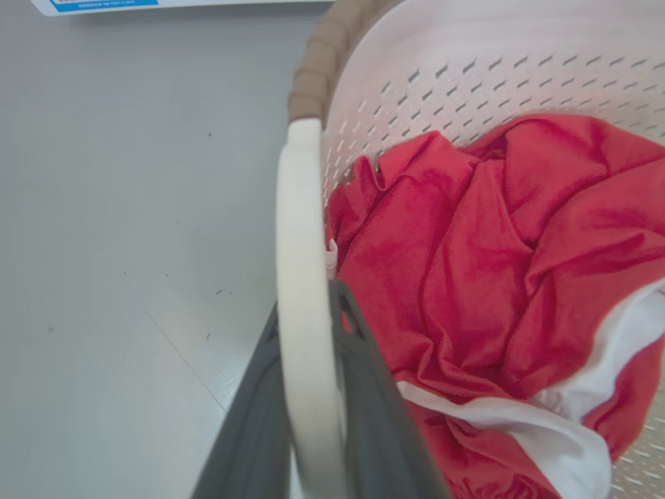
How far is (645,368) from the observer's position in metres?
0.145

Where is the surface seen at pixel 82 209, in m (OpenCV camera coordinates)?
(-0.163, -0.026, 0.211)

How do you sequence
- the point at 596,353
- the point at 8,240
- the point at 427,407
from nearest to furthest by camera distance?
1. the point at 596,353
2. the point at 427,407
3. the point at 8,240

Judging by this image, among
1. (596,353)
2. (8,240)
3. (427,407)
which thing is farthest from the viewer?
(8,240)

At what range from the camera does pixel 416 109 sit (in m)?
0.166

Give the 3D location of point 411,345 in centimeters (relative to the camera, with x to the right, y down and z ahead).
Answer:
(4.1, 5.0, 18.0)

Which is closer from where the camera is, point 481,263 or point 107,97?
point 481,263

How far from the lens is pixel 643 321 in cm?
13.3

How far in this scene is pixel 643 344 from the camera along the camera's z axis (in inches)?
5.40

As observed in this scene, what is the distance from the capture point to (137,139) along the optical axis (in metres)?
0.216

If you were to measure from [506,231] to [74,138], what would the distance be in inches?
10.60

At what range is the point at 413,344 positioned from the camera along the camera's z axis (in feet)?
0.590

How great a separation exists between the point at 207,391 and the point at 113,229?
0.395 ft

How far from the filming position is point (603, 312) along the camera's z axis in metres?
0.138

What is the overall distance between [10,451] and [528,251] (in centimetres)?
32.4

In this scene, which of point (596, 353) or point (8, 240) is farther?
point (8, 240)

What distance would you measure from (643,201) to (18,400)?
36.2cm

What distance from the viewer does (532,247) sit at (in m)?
0.171

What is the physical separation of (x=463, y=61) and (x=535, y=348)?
132 mm

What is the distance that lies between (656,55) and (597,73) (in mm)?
24

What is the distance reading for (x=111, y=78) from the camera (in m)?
0.216

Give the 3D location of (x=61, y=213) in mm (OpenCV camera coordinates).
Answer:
(-176, -24, 209)
